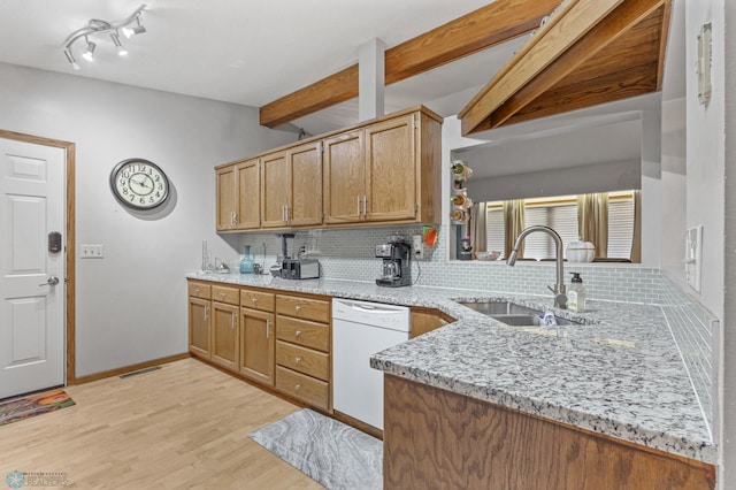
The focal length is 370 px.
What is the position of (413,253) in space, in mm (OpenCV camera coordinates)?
(354, 67, 2861)

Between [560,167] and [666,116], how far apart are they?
8.72 ft

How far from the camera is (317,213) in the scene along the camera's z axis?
10.2 ft

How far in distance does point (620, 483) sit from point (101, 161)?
410cm

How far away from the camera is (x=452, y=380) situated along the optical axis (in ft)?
2.74

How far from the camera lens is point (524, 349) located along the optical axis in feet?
3.52

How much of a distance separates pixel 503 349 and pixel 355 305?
1402 mm

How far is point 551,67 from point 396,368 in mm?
1467

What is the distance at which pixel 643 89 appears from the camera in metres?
1.85

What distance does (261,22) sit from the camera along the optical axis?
8.18ft

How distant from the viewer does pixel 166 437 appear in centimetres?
227

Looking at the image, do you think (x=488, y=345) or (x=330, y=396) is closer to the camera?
(x=488, y=345)

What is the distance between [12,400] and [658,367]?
160 inches

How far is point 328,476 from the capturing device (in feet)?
6.21

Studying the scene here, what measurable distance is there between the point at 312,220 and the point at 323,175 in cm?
40

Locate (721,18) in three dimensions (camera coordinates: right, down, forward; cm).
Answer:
(52, -33, 54)

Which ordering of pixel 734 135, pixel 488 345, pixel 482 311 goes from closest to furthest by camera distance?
pixel 734 135 < pixel 488 345 < pixel 482 311

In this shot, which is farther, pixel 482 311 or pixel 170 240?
pixel 170 240

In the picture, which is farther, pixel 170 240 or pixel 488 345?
pixel 170 240

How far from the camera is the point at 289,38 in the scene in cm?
269

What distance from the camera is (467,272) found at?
2570mm

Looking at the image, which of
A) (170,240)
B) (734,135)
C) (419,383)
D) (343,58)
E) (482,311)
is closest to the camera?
(734,135)

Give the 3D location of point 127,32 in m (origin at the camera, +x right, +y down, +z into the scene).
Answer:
(-1.58, -1.39, 2.40)
